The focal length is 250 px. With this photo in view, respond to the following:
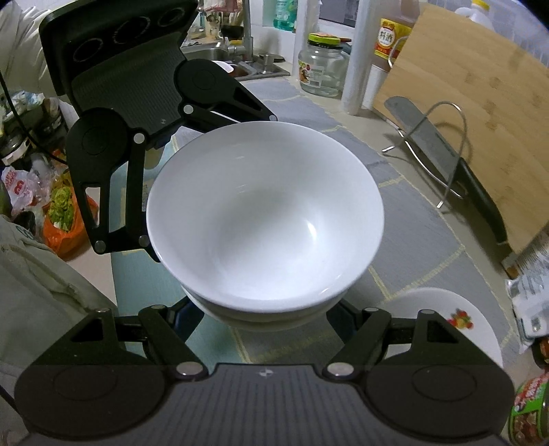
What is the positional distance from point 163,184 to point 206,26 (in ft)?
4.624

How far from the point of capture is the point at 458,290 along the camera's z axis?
240 mm

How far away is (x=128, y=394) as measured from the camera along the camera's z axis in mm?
42

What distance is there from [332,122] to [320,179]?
374 mm

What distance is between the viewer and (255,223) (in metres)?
0.143

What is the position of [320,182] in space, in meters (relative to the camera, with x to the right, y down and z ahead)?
(0.030, -0.028, 0.134)

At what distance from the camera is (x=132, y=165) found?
13.3cm

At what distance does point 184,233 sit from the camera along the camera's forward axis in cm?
11.9

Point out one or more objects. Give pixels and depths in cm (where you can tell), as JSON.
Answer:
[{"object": "plate", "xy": [477, 336]}, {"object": "rack", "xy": [466, 130], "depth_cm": 25.8}, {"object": "bowls", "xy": [264, 219], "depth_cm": 14.4}]

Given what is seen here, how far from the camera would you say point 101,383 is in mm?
43

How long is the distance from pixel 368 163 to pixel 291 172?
283 millimetres

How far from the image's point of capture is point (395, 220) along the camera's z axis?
303mm

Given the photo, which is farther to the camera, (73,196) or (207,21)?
(73,196)

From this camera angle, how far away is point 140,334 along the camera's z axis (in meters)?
0.088

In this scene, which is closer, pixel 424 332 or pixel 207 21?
pixel 424 332

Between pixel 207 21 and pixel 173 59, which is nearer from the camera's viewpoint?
pixel 173 59

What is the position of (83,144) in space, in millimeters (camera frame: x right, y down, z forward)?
(-109, -53, 117)

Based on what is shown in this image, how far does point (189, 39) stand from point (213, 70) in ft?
4.071
